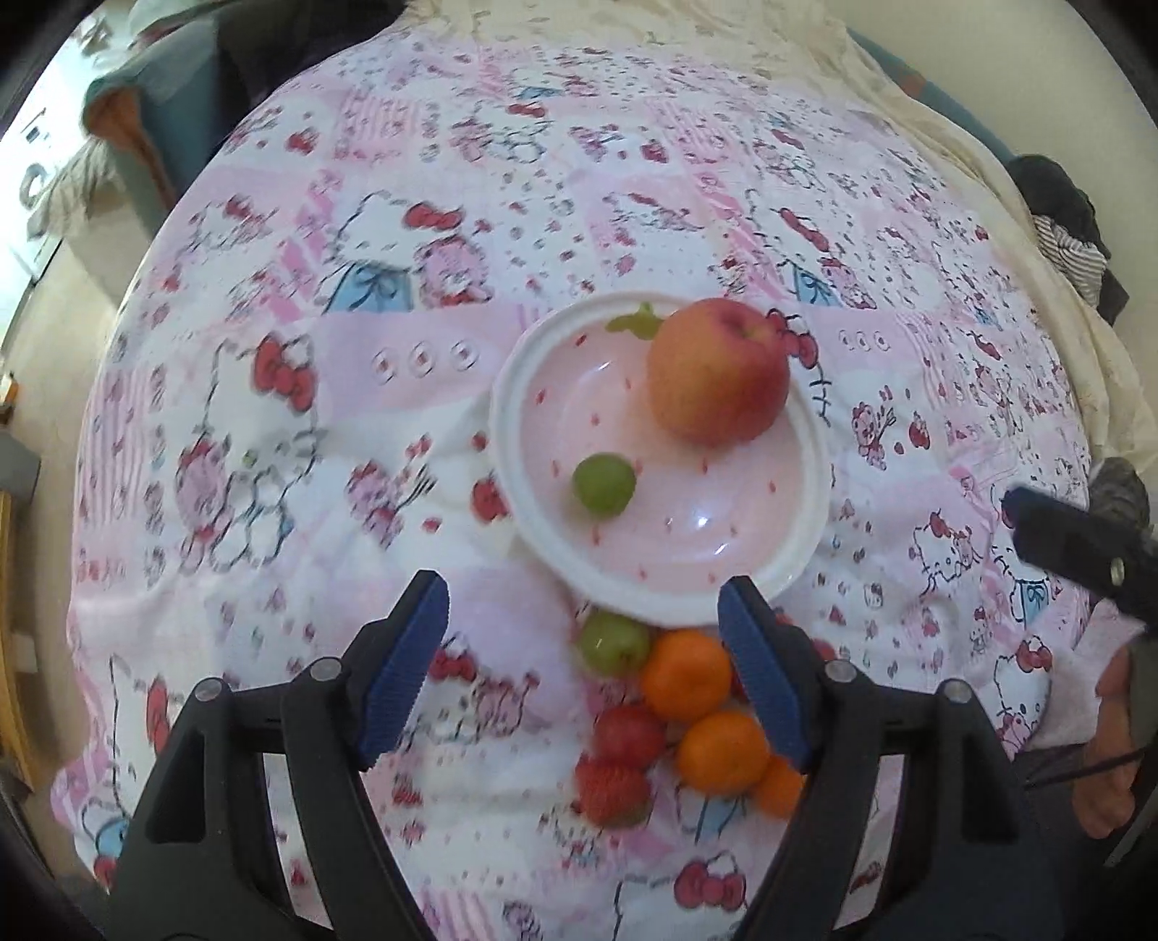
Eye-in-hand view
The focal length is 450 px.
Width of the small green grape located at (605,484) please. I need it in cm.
I'd estimate 3.0 centimetres.
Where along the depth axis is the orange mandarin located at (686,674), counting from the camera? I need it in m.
That's 0.175 metres.
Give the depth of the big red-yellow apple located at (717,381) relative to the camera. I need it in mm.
Around 206 millimetres.
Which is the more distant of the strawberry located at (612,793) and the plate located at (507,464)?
The plate is more distant.
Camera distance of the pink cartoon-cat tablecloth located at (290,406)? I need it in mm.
Depth: 199 millimetres.
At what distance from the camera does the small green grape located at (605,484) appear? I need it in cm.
About 21.2 centimetres from the camera.
